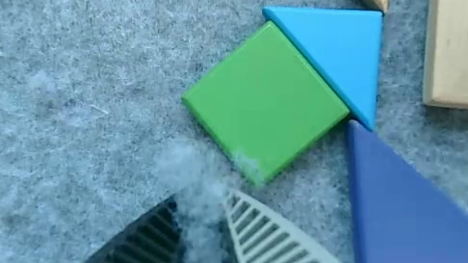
**Tell me how wide the green square is. (Unit: inches)**
approx. 1.3 inches

**What distance separates the large dark blue triangle at pixel column 416, row 240 from the camera, in inches?**
approx. 4.5 inches

**Find the depth of the light blue triangle at pixel column 339, row 40. (Unit: inches)**
approx. 4.8 inches

